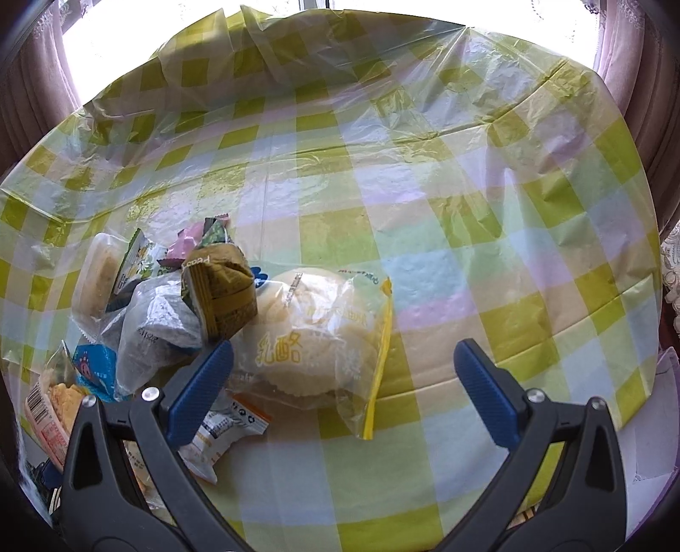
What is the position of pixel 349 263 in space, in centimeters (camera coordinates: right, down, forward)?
(0.4, -0.1, 18.4)

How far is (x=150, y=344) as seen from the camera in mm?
107

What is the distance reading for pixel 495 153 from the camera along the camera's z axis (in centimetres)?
23.4

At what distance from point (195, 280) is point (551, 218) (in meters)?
0.285

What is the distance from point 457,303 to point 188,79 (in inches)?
21.23

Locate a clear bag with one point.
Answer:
[315,336]

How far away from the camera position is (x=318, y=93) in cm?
37.3

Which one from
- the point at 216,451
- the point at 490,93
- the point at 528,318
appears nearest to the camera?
the point at 216,451

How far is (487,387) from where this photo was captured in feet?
0.241

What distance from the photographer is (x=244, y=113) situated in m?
0.371

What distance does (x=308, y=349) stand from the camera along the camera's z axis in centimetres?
10.7

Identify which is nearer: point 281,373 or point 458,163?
point 281,373

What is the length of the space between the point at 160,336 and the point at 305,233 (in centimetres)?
13.1

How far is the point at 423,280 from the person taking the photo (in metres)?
0.173

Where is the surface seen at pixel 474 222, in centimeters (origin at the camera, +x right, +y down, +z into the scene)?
(11.1, -3.6, 19.9)

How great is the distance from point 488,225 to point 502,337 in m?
0.098

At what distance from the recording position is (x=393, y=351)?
0.483 feet

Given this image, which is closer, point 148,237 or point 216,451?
point 216,451

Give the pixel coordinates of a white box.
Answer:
(655, 433)
